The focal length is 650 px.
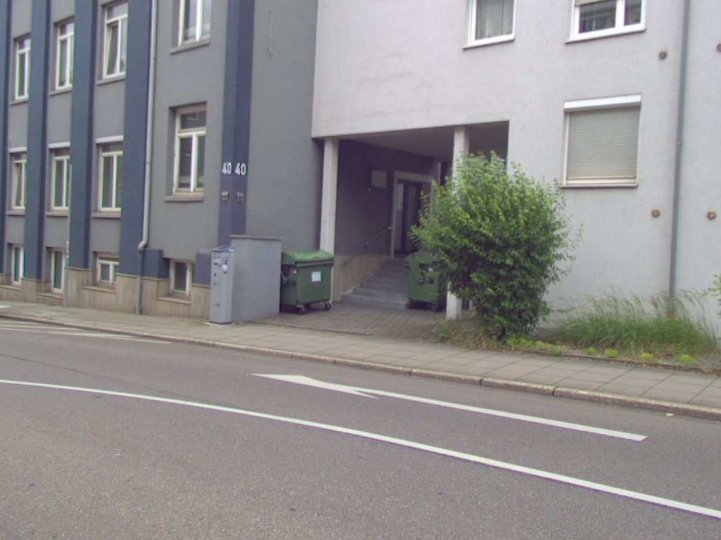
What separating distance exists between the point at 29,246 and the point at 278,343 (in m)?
13.4

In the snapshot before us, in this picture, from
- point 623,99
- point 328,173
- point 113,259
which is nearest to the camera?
point 623,99

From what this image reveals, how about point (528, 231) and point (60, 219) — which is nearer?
point (528, 231)

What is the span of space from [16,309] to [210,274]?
8.04 m

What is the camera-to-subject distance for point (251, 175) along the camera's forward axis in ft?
50.5

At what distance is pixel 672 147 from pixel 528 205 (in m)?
3.19

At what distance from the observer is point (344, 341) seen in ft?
39.1

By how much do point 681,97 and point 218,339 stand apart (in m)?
9.31

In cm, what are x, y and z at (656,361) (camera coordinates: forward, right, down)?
(941, 412, 124)

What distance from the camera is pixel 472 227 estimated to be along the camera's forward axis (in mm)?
10651

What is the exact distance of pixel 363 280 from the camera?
18698 millimetres

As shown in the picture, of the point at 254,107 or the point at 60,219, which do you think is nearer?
the point at 254,107

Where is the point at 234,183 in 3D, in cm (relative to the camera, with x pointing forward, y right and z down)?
(1485, -290, -194)

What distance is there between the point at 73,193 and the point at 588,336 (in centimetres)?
1535

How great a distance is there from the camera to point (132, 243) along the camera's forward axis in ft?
56.9

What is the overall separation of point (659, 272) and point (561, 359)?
10.4ft

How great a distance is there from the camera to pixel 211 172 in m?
15.4

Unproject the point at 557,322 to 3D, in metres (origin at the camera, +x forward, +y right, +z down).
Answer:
(10.87, 3.19, 0.82)

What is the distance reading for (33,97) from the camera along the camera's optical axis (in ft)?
68.7

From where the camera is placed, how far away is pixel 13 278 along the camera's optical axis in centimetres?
2291

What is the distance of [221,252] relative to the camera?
14.1 meters

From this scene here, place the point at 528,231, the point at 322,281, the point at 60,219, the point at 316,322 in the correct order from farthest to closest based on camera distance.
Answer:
the point at 60,219, the point at 322,281, the point at 316,322, the point at 528,231
